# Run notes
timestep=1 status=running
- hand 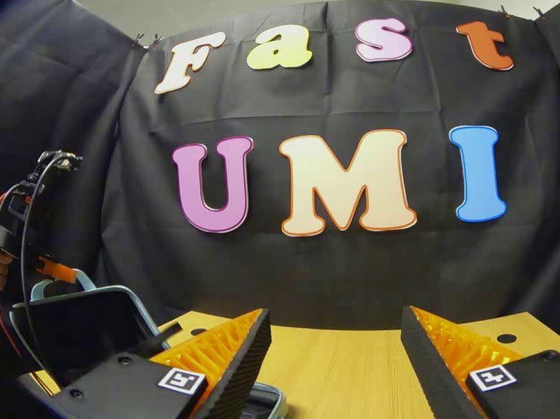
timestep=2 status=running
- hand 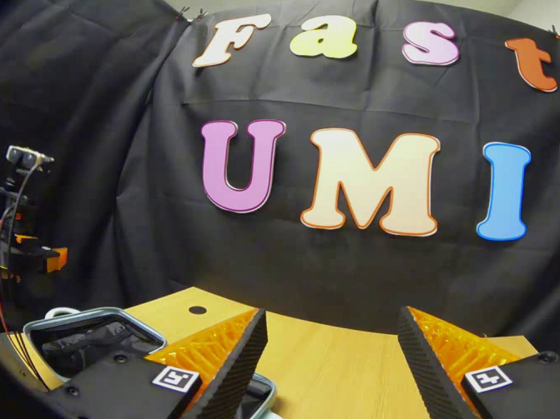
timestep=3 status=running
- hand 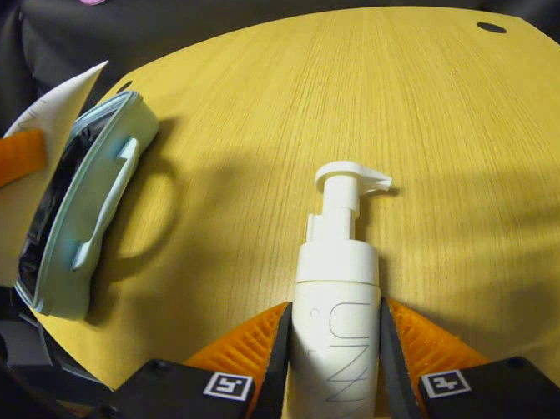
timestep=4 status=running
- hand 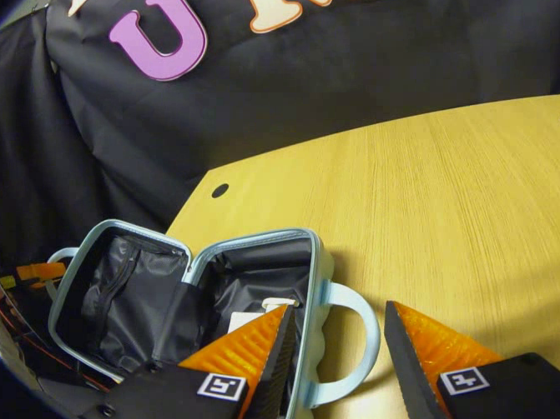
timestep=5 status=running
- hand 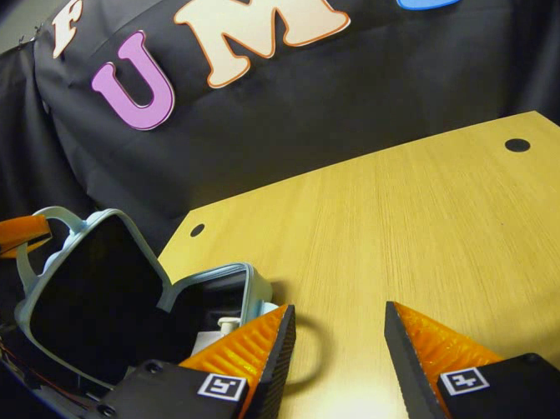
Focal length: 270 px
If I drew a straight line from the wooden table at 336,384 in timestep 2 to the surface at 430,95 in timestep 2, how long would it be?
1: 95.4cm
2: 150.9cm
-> 1
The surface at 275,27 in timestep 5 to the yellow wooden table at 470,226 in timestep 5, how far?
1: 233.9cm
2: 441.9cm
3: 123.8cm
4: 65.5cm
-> 4
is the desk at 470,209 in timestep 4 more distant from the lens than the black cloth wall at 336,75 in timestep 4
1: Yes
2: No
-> 2
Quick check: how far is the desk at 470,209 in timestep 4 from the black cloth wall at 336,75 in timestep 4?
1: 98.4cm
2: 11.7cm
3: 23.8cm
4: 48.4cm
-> 4
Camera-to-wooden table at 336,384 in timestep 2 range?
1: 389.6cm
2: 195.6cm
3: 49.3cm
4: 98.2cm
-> 3
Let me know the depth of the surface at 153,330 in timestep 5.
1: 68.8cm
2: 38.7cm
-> 2
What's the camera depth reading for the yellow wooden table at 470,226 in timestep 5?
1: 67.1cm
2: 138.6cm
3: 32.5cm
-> 3
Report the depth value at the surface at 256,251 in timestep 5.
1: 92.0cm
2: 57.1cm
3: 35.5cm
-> 2
